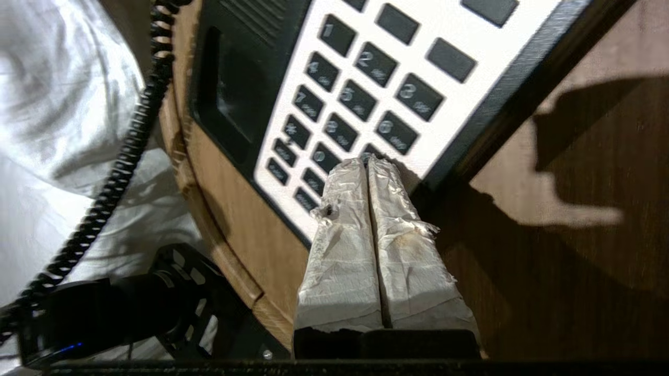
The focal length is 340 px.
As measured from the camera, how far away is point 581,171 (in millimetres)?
126

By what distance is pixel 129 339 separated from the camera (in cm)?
42.2

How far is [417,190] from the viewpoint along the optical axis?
0.122m

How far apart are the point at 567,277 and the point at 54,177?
0.503m

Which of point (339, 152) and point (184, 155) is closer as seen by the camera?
point (339, 152)

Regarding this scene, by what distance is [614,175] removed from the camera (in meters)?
0.121

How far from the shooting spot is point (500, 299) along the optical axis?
0.500 feet

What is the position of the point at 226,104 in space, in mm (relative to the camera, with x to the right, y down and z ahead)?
(-67, -53, 206)

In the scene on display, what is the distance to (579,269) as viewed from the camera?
0.132 m

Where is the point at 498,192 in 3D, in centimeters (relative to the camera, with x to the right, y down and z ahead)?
(7.1, 0.1, 14.5)

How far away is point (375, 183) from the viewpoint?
111 mm

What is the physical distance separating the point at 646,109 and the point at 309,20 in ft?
0.406

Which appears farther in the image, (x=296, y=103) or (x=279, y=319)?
(x=279, y=319)

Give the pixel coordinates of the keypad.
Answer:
(360, 100)

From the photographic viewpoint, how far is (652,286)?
0.394 feet

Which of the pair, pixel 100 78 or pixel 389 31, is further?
pixel 100 78

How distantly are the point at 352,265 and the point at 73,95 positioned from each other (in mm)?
414

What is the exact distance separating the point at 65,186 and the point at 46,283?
0.214m
